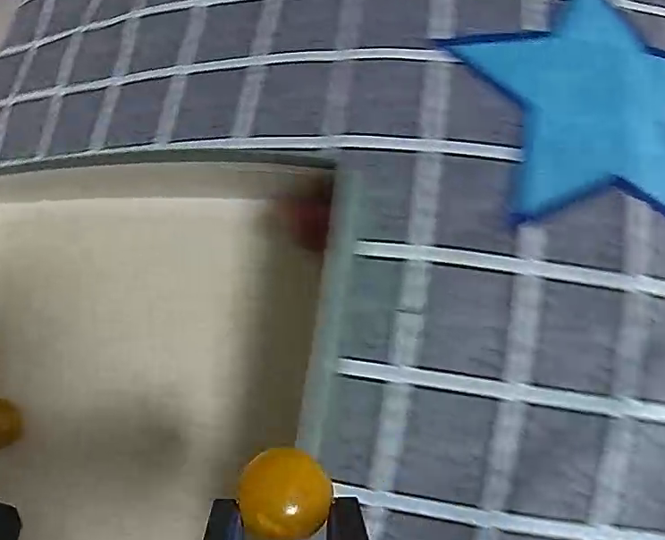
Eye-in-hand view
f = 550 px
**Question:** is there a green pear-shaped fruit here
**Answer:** No

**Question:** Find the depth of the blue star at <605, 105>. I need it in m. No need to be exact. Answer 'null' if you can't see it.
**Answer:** ~0.19 meters

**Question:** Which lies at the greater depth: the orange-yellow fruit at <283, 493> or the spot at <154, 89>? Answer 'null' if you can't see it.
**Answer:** The spot at <154, 89>

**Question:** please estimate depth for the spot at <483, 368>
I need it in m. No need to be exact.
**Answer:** ~0.18 meters

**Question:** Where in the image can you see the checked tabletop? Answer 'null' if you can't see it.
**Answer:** <475, 350>

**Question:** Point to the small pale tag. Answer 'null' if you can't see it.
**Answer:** null

